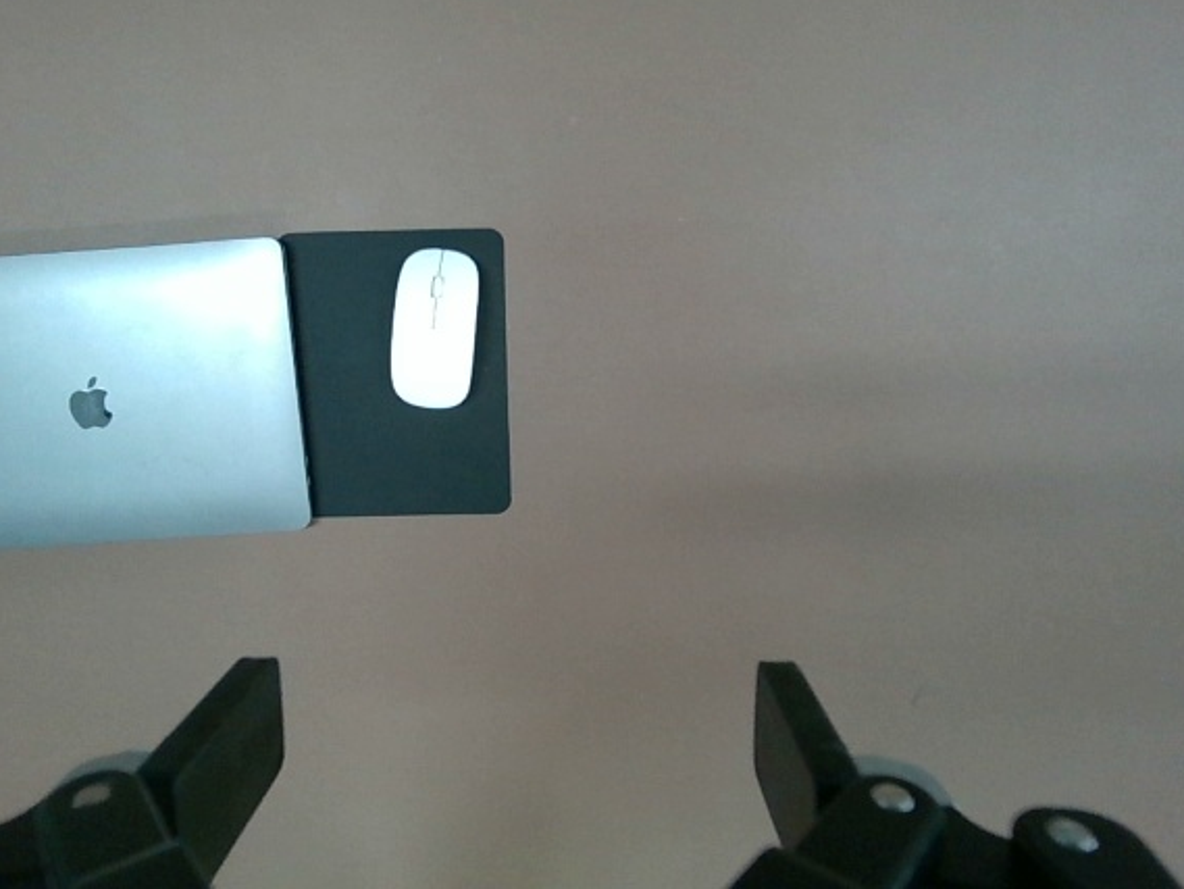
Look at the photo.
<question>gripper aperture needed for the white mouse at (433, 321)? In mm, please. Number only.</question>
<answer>58</answer>
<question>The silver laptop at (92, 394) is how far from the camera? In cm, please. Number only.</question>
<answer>57.8</answer>
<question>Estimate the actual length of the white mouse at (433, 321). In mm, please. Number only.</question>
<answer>115</answer>
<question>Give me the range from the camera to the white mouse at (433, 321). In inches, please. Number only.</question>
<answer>22.6</answer>
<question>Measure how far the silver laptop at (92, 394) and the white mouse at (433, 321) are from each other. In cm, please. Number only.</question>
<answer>25.3</answer>
